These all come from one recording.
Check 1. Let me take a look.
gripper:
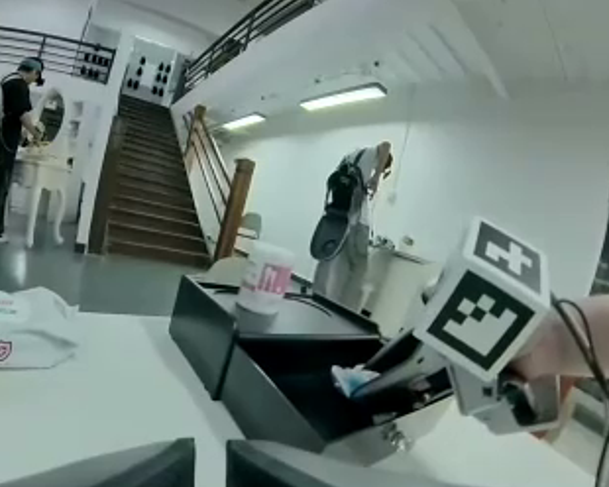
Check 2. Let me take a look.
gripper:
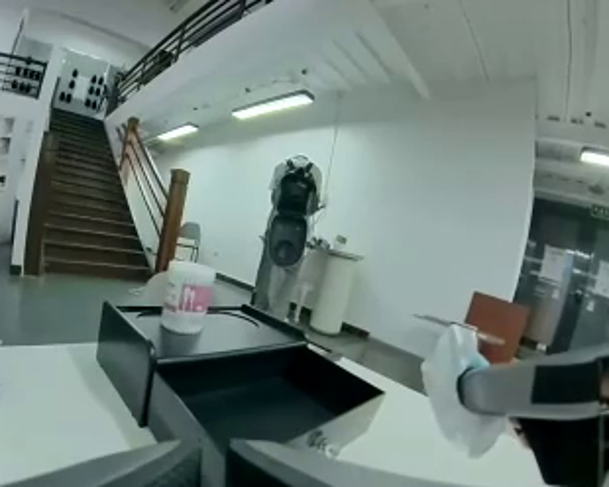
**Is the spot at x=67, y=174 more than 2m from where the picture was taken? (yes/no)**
Yes

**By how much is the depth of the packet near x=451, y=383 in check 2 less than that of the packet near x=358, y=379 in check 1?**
0.130m

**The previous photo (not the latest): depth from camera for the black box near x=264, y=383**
0.206m

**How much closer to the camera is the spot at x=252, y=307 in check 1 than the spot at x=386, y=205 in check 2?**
2.711m

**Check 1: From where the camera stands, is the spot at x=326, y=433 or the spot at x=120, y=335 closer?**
The spot at x=326, y=433

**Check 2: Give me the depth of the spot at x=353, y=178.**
3.271m

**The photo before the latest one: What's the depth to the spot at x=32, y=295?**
0.225m

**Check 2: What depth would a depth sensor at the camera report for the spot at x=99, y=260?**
2.758m

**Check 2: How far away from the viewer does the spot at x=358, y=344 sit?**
2.755m

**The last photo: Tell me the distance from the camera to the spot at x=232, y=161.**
4.221m

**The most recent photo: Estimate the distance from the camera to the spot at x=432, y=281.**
2.706m

